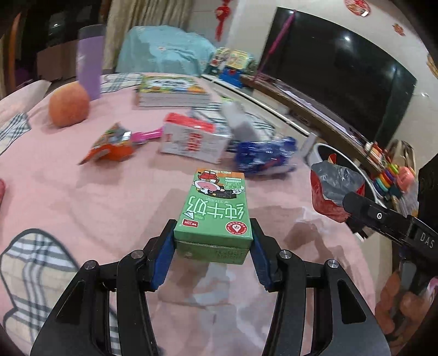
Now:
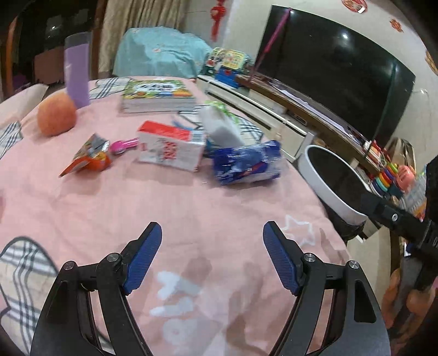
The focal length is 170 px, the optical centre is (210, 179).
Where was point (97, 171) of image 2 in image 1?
[118, 161]
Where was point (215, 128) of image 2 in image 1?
[239, 122]
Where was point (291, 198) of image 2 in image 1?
[305, 191]
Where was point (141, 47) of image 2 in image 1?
[146, 45]
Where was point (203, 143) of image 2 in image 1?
[228, 136]
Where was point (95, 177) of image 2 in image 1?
[117, 166]
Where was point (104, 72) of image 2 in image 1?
[107, 70]
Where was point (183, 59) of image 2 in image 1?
[188, 58]
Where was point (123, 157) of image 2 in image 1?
[144, 147]
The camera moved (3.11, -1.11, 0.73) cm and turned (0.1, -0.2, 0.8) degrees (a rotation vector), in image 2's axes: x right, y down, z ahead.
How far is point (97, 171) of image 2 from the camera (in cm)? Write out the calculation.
Same point in image 1: (118, 161)
Lens distortion: too large to triangulate
Estimated depth ≈ 18.7 cm
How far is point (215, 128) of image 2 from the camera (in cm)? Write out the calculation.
Same point in image 1: (239, 122)
Lens distortion: small
Corrected for the turn = (239, 122) rotated by (-0.1, 0.2, -0.8) degrees = (239, 122)
Parallax in x = 239 - 215 = 24 px
Pixels from centre = 239 - 210 = 29 px
Depth = (focal length · move right - pixels from centre · move ahead) / parallax = (170 · 3.11 - 29 · 0.73) / 24 = (528.7 - 21.17) / 24 = 507.53 / 24 = 21.1 cm
